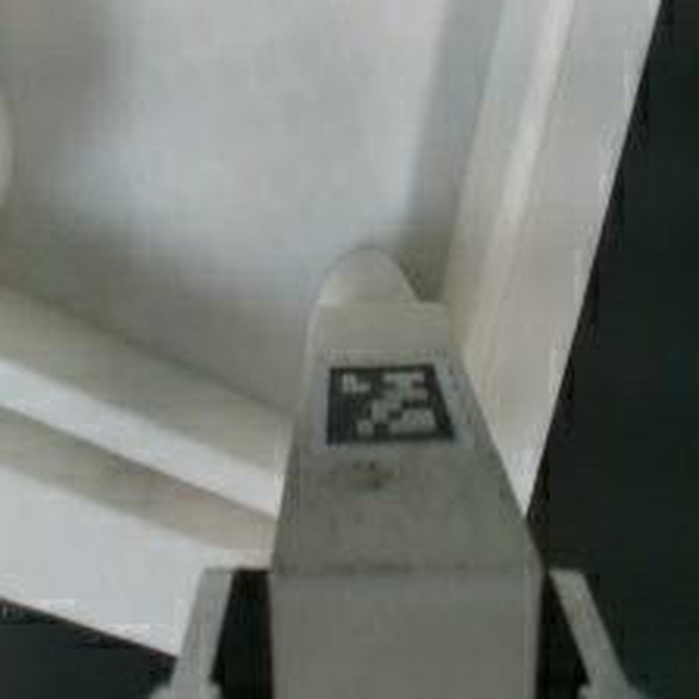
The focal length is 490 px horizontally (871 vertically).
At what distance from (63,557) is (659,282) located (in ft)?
0.593

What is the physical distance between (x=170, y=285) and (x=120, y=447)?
0.031 metres

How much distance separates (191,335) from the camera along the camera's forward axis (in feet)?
0.475

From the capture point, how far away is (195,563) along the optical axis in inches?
5.13

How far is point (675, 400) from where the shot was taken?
0.168 m

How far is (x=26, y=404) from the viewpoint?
0.392 feet

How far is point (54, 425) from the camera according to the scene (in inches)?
4.82

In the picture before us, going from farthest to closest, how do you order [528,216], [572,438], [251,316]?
[572,438] → [251,316] → [528,216]

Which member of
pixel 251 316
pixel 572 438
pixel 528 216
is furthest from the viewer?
pixel 572 438

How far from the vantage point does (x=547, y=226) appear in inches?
4.90

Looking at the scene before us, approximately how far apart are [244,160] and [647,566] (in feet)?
0.528

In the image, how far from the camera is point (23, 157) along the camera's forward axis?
131 mm

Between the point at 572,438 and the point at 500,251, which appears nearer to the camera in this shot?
the point at 500,251

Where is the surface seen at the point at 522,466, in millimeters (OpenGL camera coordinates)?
(46, -19, -135)

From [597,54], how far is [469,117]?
34 millimetres

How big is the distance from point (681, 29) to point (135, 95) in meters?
0.156

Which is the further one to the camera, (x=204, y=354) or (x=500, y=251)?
(x=204, y=354)

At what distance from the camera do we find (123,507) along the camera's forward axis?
5.00 inches

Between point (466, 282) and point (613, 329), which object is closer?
point (466, 282)

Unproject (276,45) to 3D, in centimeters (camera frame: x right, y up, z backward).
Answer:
(-2.1, 4.5, -13.3)

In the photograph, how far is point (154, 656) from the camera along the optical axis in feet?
0.533

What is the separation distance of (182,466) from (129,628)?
31 mm

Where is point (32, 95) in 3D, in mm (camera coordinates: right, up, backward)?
(-84, 37, -129)
